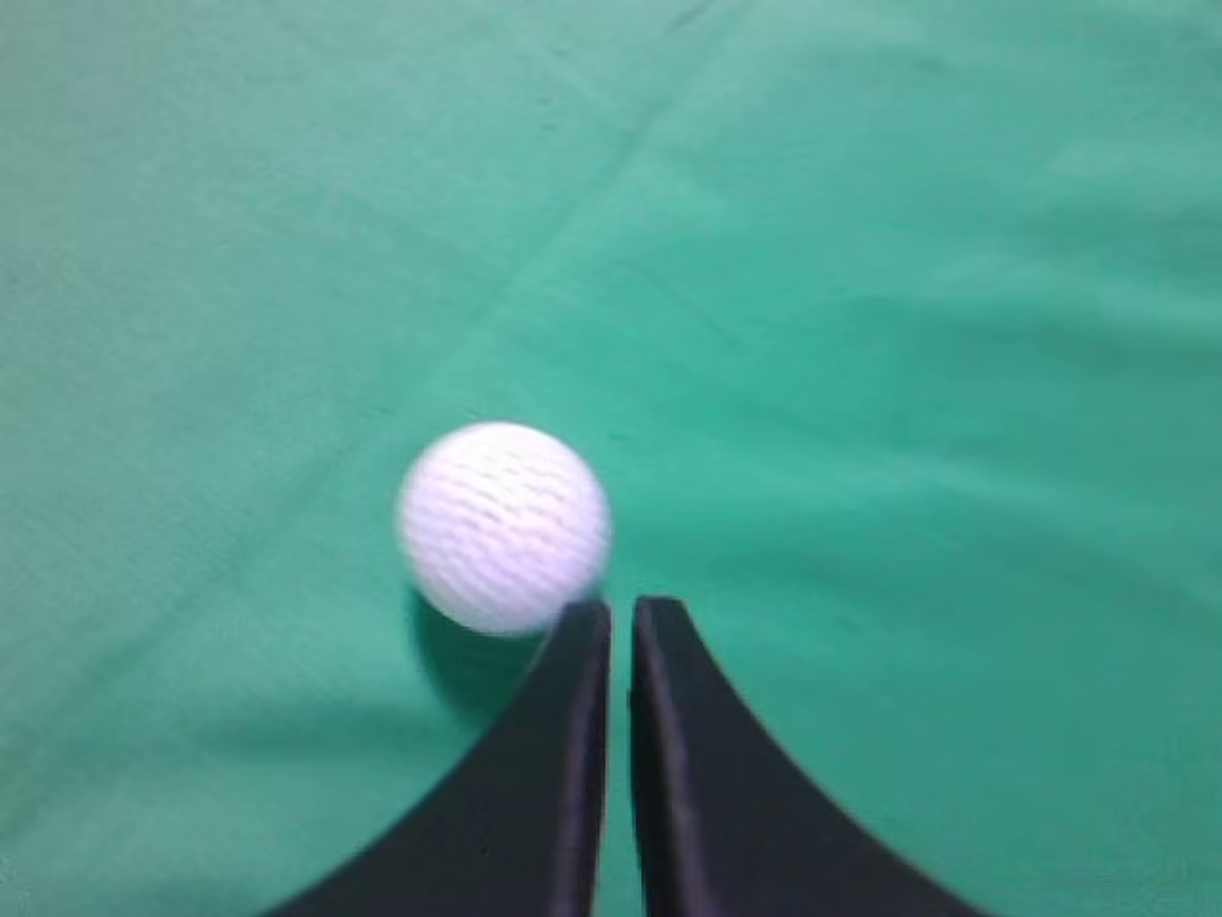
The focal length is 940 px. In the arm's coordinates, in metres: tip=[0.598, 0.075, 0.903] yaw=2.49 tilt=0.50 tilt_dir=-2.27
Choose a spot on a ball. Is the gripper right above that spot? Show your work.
Ball: pixel (506, 526)
Where the gripper would land: (612, 620)
Offset right in the picture ≈ -0.020 m
Offset up in the picture ≈ 0.019 m
Picture right, in the arm's axes = (cos(yaw), sin(yaw)) = (cos(2.49), sin(2.49)) = (-0.795, 0.606)
Picture up, in the arm's axes = (-sin(yaw), cos(yaw)) = (-0.606, -0.795)
Move = offset right × picture right + offset up × picture up = -0.020 × (-0.795, 0.606) + 0.019 × (-0.606, -0.795) = (0.004, -0.027) m
Goal = tip + move = (0.598, 0.075) + (0.004, -0.027) = (0.602, 0.048) m
Length of the move = √(0.004² + (-0.027)²) = 0.027 m
Lined up (within 0.02 m)? 0.027 ≥ 0.02, so no
